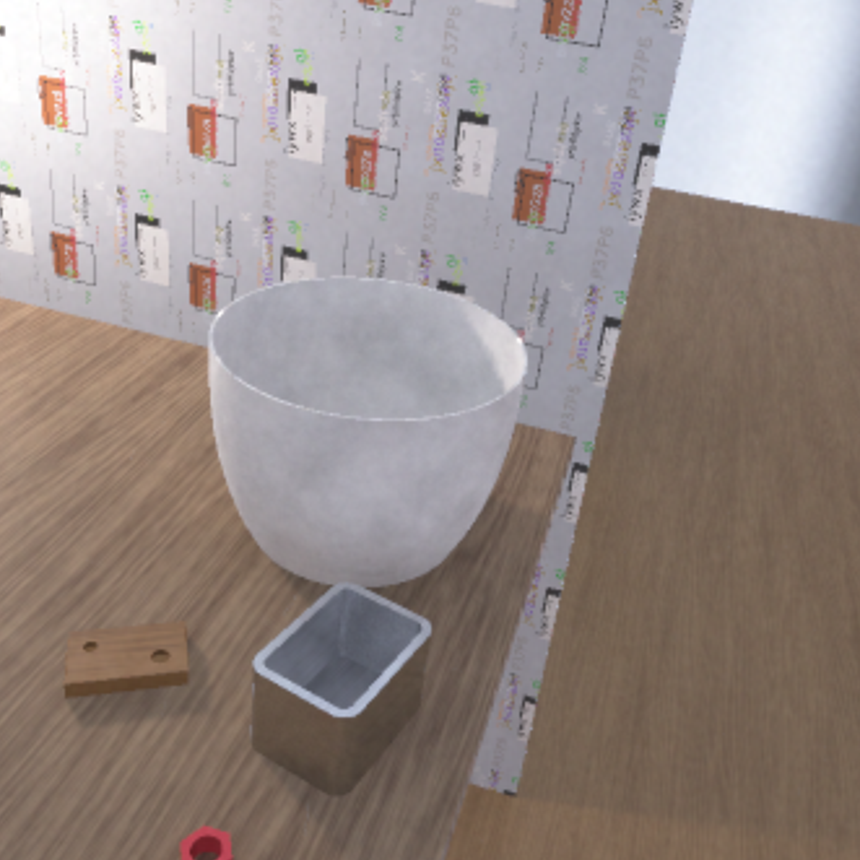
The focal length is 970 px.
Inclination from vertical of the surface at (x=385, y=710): 0°
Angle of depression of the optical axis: 31°
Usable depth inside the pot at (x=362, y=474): 16.4 centimetres
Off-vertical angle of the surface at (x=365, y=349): 6°
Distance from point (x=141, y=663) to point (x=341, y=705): 13.2 centimetres
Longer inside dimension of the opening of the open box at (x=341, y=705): 8.7 centimetres
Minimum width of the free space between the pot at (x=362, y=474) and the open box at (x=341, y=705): 4.6 centimetres
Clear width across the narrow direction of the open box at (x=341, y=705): 6.2 centimetres
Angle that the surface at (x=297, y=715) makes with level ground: 90°
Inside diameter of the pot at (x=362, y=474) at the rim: 23.3 centimetres
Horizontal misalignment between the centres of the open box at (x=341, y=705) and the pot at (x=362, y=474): 21.4 centimetres
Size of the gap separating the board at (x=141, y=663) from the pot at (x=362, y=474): 8.4 centimetres
